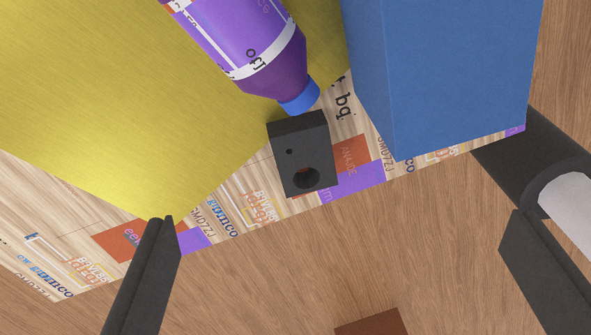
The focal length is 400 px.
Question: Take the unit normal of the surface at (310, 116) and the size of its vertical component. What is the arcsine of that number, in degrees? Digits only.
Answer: 0

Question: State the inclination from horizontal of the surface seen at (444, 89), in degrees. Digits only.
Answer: 0

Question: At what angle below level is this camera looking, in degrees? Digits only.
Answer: 51

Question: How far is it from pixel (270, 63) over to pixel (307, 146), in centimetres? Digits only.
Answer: 9.9

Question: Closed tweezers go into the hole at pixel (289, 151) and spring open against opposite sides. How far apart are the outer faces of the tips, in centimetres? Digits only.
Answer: 0.6

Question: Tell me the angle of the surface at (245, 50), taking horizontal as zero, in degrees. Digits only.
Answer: 6

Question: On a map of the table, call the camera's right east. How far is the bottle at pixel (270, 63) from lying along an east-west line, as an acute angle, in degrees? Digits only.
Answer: 55

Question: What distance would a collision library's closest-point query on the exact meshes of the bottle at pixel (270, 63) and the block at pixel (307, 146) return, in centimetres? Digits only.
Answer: 2.3

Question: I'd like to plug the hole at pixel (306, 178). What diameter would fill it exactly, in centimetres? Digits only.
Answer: 2.4

